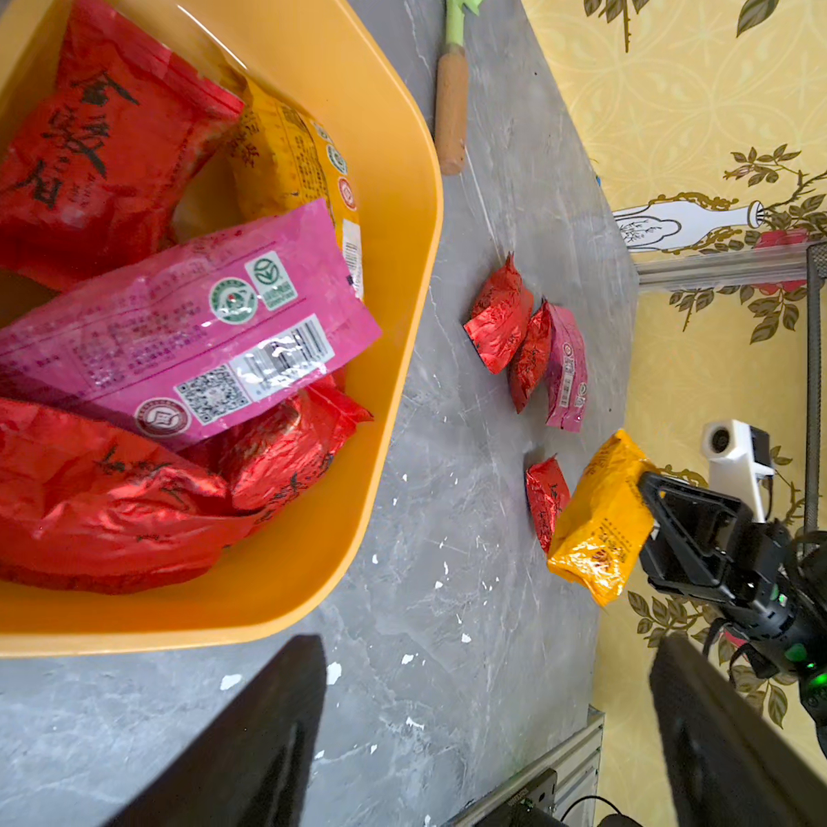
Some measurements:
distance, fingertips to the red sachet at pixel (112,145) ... 18.7 cm.
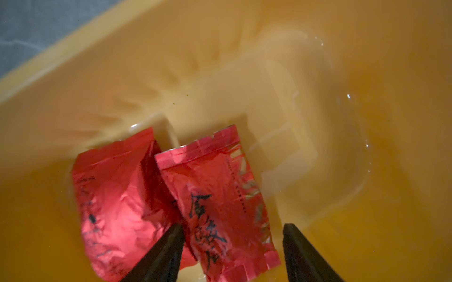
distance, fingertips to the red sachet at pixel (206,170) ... 3.7 cm.
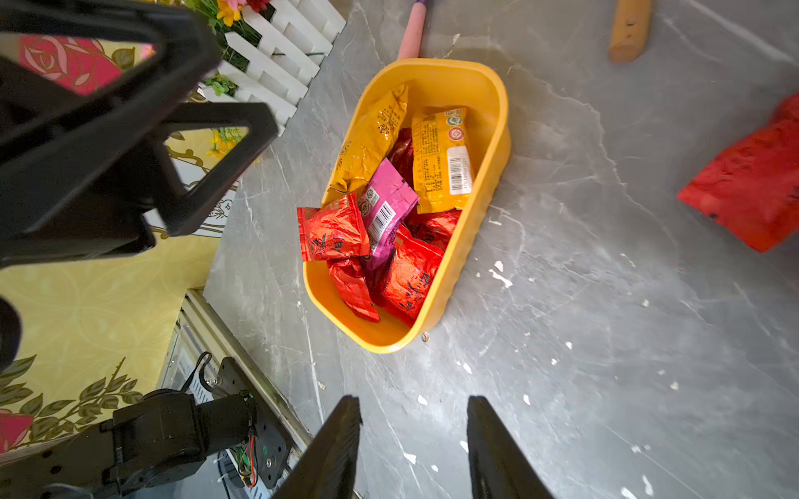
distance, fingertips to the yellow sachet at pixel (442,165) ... 19.6 cm.
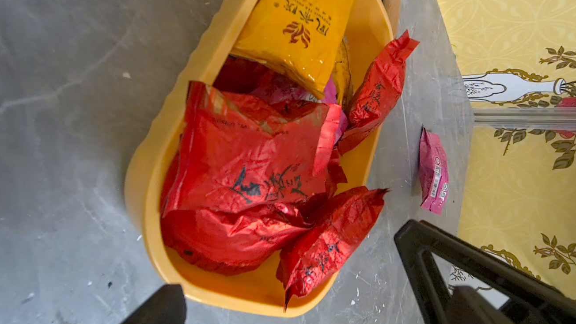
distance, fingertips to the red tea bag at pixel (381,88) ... 16.7 cm.
